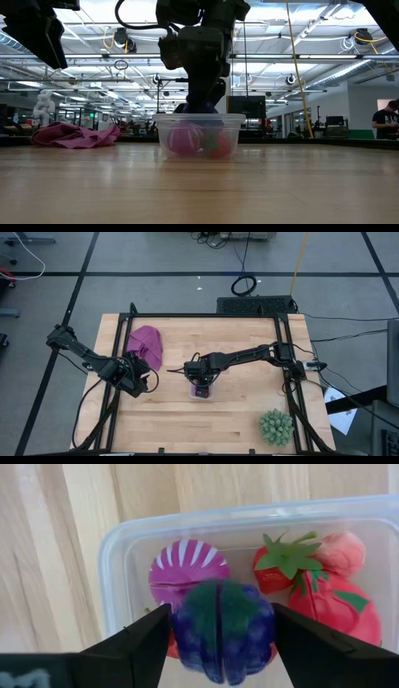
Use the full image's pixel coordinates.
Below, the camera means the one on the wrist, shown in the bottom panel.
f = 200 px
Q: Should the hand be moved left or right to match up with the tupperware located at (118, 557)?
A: left
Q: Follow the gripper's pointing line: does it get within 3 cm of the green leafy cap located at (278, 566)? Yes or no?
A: no
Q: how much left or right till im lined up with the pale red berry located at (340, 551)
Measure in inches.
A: 2.7 in right
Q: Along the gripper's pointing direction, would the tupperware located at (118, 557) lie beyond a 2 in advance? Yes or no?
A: yes
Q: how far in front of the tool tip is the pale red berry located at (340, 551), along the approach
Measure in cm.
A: 1.7 cm
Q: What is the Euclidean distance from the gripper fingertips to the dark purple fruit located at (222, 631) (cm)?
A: 2.6 cm
